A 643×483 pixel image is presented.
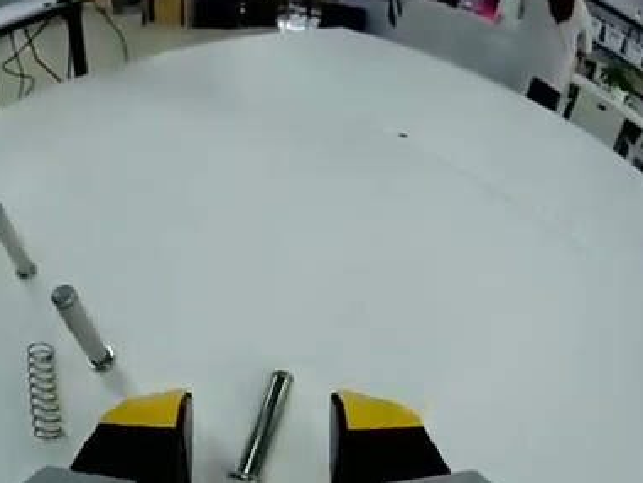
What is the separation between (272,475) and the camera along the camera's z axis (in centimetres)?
13.4

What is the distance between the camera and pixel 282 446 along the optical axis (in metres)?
0.14

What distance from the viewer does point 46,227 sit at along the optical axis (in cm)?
21.5

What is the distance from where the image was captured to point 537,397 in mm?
182

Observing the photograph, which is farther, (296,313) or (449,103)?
(449,103)

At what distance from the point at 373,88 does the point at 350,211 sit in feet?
1.11

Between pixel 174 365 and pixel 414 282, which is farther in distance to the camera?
pixel 414 282

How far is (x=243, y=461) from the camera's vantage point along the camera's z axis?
13.3 cm

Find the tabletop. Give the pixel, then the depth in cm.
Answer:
(404, 230), 27.7 cm

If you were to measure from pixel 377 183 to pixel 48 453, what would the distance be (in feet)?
1.04

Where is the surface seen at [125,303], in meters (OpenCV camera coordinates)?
(-0.113, 0.037, 0.185)

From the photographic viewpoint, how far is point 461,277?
9.79 inches

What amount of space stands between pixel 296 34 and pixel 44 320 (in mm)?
845

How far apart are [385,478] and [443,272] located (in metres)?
0.20

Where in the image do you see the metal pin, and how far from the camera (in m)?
[270,404], 0.155 m

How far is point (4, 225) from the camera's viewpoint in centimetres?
14.9

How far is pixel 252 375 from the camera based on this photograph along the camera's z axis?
0.17 meters

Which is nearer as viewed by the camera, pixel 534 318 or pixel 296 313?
pixel 296 313

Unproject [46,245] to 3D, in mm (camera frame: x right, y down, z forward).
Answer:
(-196, 3, 202)
